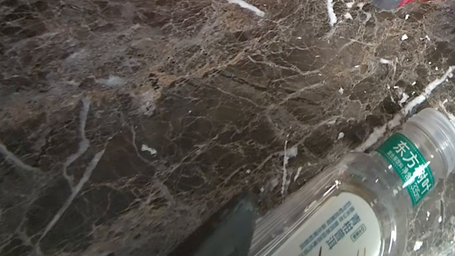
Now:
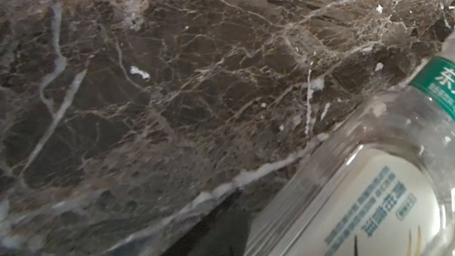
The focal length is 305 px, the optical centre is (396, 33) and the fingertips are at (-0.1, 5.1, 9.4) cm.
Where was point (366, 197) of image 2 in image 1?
[332, 220]
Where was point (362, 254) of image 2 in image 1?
out of view
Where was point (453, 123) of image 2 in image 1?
[400, 181]
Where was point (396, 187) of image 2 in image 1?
[354, 217]
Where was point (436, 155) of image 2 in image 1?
[385, 203]
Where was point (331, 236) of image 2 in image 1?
[305, 244]
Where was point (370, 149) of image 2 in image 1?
[339, 189]
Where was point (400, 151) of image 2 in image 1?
[355, 191]
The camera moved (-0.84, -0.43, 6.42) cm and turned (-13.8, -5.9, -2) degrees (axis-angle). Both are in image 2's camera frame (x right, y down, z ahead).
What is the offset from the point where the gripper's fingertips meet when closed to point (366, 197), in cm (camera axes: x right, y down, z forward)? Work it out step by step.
Same point in image 1: (332, 220)
Lens distortion: small
Corrected for the turn = (332, 220) rotated by (13.8, 5.9, 2) degrees = (365, 127)
Shift in y = 127 − 197 = -70 px
Pixels from centre = 127 − 33 = 94 px
Depth = (focal length × move down − pixels from centre × move ahead) ÷ shift = (305 × (-0.43) − 94 × 6.42) ÷ (-70) = (-131.15 − 603.48) ÷ (-70) = -734.63 ÷ (-70) = 10.5 cm
Right of the camera ≈ -1.0 cm
Down from the camera ≈ 5.3 cm
From the fingertips = (right, down, depth) − fingertips = (-1.0, 5.3, 10.5) − (-0.1, 5.1, 9.4) = (-0.9, 0.2, 1.1) cm
Between the fingers? maybe
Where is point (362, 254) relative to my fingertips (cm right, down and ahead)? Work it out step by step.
Same point in image 1: out of view, so can't triangulate
Estimated depth ≈ 9.6 cm
Right of the camera ≈ -1.1 cm
Down from the camera ≈ 6.5 cm
From the fingertips = (right, down, depth) − fingertips = (-1.1, 6.5, 9.6) − (-0.1, 5.1, 9.4) = (-1.0, 1.4, 0.2) cm
Between the fingers? maybe
